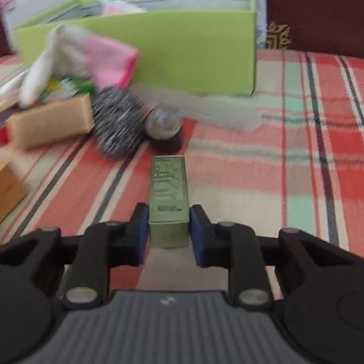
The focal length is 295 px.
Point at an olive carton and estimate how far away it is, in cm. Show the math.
Location: (168, 195)
Edges: (148, 202), (188, 201)
Apparent span = sqrt((188 - 148)**2 + (202 - 201)**2) = 40 px
Actual span ~ 1.9 cm
Depth = focal length * actual span / apparent span = 295 * 1.9 / 40 = 14.0 cm
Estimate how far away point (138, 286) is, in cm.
14.7
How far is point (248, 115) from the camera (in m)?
0.261
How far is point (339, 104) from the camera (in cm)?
26.2
